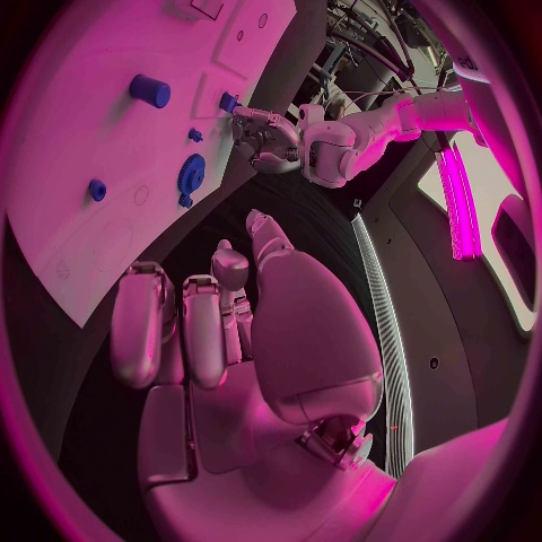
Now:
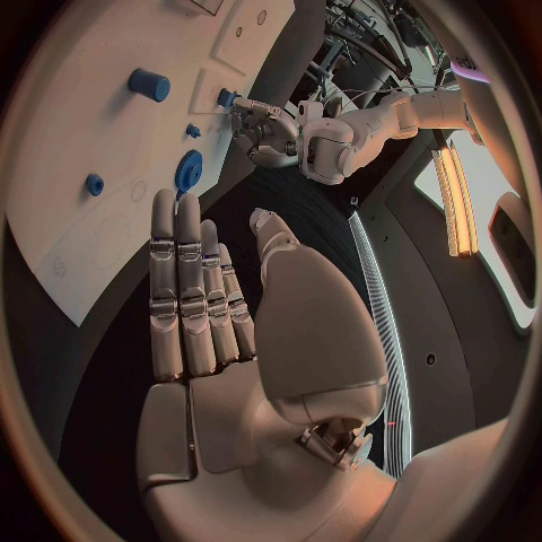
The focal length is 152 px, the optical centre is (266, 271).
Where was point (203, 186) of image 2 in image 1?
[206, 190]
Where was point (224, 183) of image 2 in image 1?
[226, 187]
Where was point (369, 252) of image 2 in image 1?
[373, 254]
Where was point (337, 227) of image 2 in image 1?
[340, 229]
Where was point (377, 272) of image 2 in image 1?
[380, 275]
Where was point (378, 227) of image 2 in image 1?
[382, 229]
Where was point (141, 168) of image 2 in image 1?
[144, 173]
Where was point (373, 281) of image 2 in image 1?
[376, 285]
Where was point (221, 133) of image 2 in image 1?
[224, 138]
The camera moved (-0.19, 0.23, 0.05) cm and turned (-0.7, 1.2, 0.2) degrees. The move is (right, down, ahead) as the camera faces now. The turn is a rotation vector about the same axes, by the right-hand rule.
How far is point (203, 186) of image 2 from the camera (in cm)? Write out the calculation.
Same point in image 1: (206, 190)
Lens distortion: too large to triangulate
Depth by eye ≈ 32.2 cm
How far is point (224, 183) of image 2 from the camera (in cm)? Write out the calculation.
Same point in image 1: (226, 187)
Lens distortion: too large to triangulate
Depth by eye ≈ 45.5 cm
